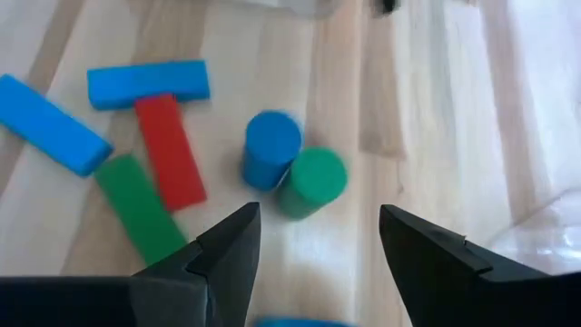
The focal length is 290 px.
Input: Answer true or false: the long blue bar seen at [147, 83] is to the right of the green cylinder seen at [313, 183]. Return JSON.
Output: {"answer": "false"}
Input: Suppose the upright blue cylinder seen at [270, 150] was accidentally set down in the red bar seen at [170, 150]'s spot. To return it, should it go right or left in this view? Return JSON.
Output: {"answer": "right"}
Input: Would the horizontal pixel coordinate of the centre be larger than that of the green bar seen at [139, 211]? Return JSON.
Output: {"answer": "yes"}
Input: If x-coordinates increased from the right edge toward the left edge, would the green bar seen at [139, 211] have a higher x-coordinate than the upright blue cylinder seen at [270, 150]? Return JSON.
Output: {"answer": "yes"}
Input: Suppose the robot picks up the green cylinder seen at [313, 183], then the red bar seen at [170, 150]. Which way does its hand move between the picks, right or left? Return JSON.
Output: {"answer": "left"}
